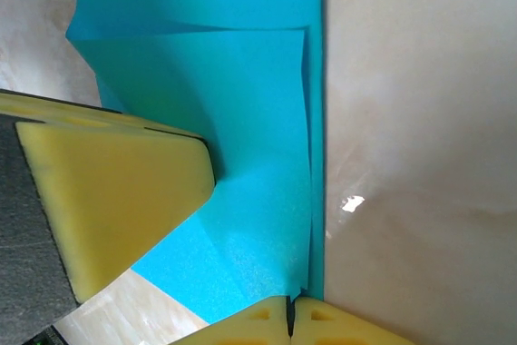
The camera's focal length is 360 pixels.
Q1. The teal-blue paper at <206, 47> left of the gripper? (Y/N)
A1. Y

Q2. Quick one: in the hand's frame, is the teal-blue paper at <206, 47> up or down from the tool line, and how far? No need to be exact.
A2. 0.06 m up

